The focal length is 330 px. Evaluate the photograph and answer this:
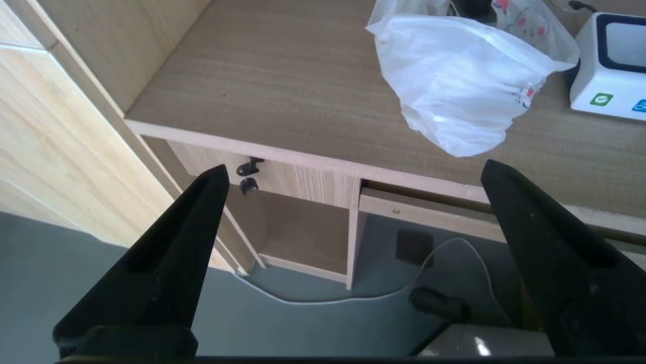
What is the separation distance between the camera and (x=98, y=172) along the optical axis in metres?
0.576

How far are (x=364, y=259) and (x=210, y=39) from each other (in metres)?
0.773

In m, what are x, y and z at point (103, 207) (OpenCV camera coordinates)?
(-0.492, 0.038, 0.733)

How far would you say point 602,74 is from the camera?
37.8 centimetres

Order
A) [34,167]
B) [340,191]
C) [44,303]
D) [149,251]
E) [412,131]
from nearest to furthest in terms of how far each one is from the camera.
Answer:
[149,251] → [412,131] → [340,191] → [34,167] → [44,303]

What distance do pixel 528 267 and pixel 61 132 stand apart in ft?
1.967

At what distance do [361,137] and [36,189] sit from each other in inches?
29.93

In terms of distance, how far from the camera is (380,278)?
1.023 m

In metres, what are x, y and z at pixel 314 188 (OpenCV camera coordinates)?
(-0.013, -0.003, 0.498)

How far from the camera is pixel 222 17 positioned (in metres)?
0.550

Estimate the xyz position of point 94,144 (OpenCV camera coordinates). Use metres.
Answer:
(-0.343, -0.070, 0.489)

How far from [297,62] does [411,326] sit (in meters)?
0.797

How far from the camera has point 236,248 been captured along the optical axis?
0.905 meters

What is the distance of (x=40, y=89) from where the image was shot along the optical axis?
0.400m

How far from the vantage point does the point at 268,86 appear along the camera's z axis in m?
0.461

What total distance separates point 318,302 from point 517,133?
2.494 feet

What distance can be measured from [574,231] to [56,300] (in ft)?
4.534

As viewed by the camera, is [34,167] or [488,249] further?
[488,249]

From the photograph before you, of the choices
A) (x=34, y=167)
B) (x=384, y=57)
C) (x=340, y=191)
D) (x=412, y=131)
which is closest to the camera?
(x=384, y=57)

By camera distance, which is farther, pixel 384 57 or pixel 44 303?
pixel 44 303

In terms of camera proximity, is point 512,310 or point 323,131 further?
point 512,310

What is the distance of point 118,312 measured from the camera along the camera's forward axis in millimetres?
72

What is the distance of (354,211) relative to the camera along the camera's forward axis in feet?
1.865
